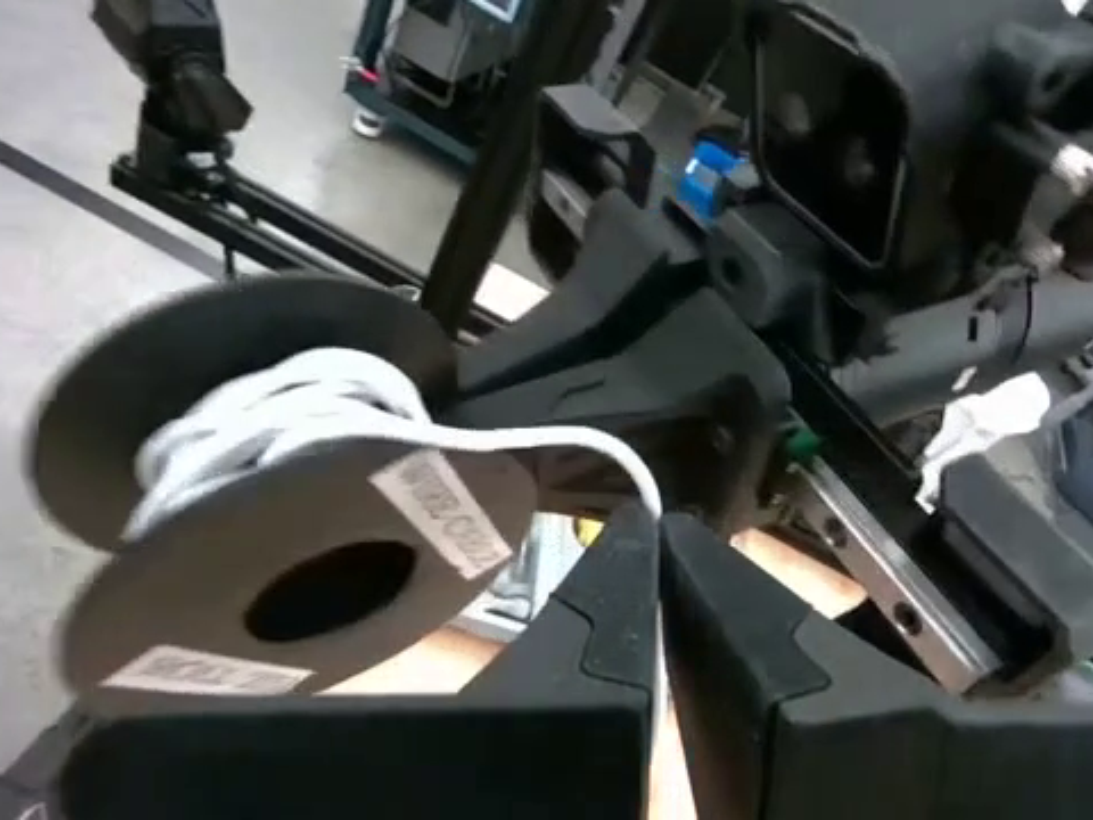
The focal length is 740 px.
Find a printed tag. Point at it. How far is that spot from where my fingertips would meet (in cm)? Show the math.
Where the fingertips would meet: pixel (660, 539), depth ≈ 10.9 cm
Printed tag: pixel (415, 481), depth ≈ 11.5 cm
Forward = object depth - fingertip depth = 11.5 - 10.9 = 0.6 cm
Right of the fingertips ≈ -3.7 cm
Down from the fingertips ≈ -0.8 cm
Total distance = √(forward² + right² + down²) = √(0.6² + (-3.7)² + (-0.8)²) = 3.8 cm
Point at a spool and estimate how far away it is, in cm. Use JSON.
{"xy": [283, 584], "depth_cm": 10.8}
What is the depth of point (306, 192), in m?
2.00
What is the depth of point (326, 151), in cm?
219.1
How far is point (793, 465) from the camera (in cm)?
14.6
